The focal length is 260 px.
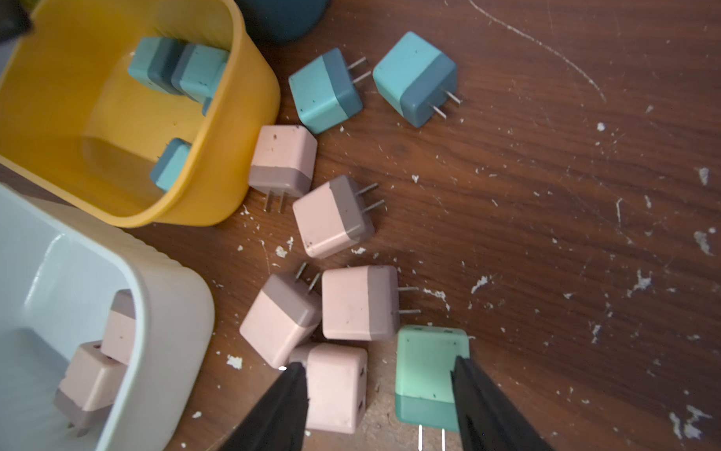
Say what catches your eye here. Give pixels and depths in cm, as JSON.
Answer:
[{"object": "mint plug", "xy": [427, 369], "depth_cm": 15.0}, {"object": "pink plug", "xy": [337, 385], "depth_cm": 16.3}]

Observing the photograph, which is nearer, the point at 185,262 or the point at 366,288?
the point at 366,288

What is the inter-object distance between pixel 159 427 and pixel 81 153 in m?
0.281

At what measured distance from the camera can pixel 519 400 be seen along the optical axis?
15.5 centimetres

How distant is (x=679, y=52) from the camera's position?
169 millimetres

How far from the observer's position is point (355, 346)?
190 mm

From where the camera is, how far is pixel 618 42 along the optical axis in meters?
0.182

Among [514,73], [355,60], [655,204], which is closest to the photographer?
[655,204]

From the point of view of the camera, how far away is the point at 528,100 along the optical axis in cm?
19.1

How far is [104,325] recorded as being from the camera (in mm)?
254

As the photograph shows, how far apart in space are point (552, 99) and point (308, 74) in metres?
0.185

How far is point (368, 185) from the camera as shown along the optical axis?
212 millimetres

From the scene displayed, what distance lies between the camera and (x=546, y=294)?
16.2 centimetres

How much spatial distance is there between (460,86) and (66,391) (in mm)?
381

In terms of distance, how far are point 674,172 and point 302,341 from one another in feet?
0.862

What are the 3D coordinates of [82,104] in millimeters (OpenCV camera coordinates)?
(-295, -120, 293)

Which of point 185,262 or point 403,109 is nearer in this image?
point 403,109

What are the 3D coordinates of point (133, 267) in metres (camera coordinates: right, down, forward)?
(-0.140, 0.024, 0.168)
